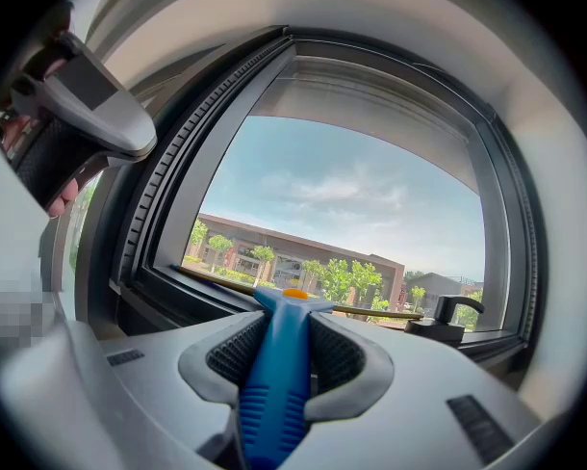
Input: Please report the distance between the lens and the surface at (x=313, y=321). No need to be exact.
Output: The depth is 3 in.
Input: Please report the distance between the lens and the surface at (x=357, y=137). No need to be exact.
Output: The depth is 17 in.
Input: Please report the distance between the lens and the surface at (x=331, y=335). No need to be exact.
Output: The depth is 3 in.
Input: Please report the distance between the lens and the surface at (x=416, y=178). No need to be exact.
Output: The depth is 15 in.
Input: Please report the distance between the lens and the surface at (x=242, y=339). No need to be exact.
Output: The depth is 3 in.
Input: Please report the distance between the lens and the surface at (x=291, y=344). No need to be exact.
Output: The depth is 3 in.
